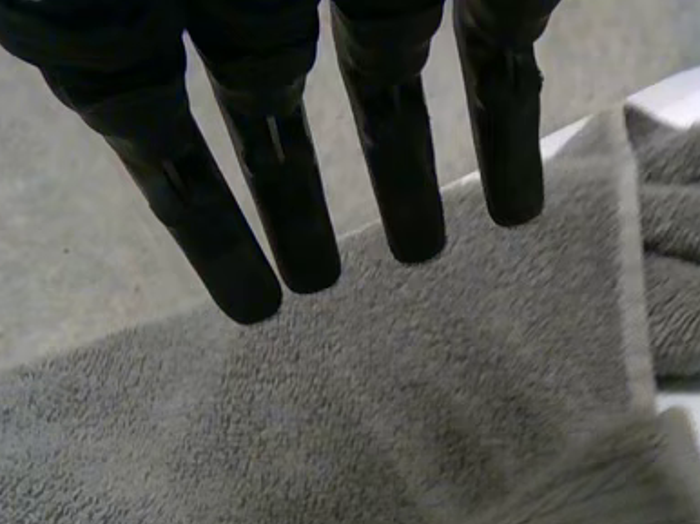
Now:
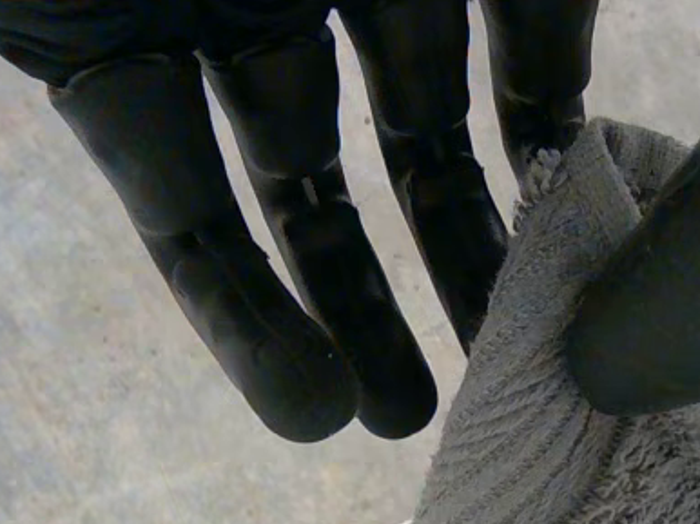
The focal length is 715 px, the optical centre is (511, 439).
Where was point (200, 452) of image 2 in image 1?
out of view
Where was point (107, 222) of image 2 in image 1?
out of view
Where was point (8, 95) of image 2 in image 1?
out of view
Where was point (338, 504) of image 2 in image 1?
out of view
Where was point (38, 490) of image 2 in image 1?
out of view
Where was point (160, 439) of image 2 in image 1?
out of view
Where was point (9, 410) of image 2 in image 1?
out of view
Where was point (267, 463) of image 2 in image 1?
out of view
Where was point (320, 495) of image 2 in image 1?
out of view
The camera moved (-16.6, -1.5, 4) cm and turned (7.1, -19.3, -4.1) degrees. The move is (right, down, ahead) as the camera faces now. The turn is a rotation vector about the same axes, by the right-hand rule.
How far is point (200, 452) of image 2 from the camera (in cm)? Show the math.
Match in image 1: out of view, so can't triangulate
Depth by eye ≈ 58.6 cm
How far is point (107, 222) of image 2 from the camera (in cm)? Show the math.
Match in image 1: out of view, so can't triangulate
Depth by eye ≈ 54.0 cm
